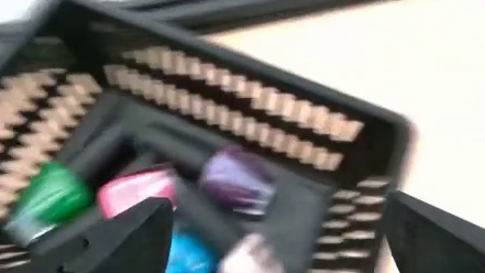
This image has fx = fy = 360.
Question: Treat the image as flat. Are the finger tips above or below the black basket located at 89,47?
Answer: below

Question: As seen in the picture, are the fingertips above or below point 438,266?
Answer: above

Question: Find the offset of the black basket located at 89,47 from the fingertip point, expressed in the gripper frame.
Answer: 8.4 cm to the left, 4.0 cm up, 7.5 cm forward

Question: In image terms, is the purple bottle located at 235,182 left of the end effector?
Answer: yes

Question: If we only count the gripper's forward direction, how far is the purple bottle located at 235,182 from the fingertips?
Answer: around 4.0 cm

